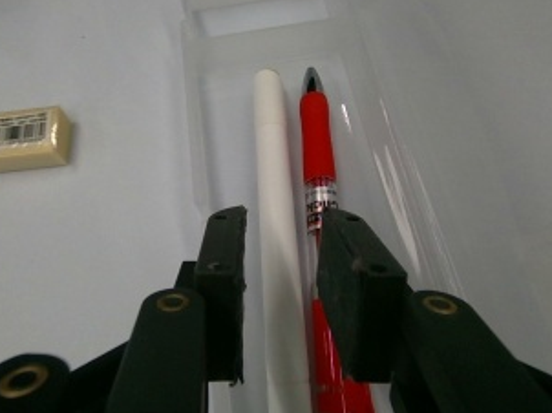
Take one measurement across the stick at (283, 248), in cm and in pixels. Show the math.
Physical size ~ 1.3 cm
Endpoints: (260, 250), (298, 248)
Size in pixels = sqrt((298 - 260)**2 + (250 - 248)**2) = 38 px
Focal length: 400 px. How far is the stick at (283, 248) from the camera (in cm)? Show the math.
Distance from the camera = focal length * physical size / size in pixels = 400 * 1.3 / 38 = 13.7 cm
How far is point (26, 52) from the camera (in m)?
0.19
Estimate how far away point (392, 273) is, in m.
0.07
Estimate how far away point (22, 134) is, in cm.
15.8
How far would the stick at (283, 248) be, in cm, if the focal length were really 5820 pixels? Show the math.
Distance from the camera = focal length * physical size / size in pixels = 5820 * 1.3 / 38 = 199.1 cm
